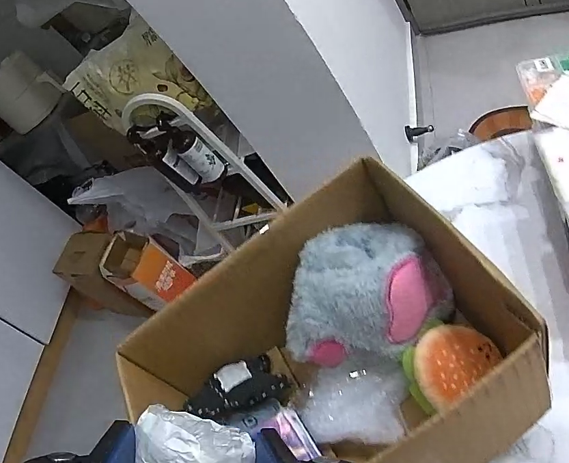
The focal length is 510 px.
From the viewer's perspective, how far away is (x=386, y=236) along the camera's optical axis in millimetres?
283

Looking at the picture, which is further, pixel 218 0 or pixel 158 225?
pixel 158 225

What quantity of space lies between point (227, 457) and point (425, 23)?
6.233 feet

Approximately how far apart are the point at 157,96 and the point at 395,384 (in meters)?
0.848

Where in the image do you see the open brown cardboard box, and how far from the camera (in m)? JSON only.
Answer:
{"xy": [478, 410], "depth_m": 0.195}

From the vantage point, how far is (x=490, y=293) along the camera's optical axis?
0.763ft

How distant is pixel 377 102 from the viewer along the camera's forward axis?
1133 mm

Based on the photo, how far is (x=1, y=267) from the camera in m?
1.488

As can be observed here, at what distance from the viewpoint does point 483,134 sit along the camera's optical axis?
4.295ft

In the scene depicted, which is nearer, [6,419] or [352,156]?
[352,156]

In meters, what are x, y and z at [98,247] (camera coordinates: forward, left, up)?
(1.437, 0.547, -0.038)

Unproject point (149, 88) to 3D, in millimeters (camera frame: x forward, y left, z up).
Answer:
(993, 265, 299)

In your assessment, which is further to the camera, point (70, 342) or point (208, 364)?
point (70, 342)

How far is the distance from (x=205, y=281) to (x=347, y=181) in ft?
0.342

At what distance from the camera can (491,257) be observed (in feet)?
1.102

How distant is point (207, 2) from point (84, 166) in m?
1.126

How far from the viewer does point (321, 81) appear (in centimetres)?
92.6

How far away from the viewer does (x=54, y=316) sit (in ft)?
5.423
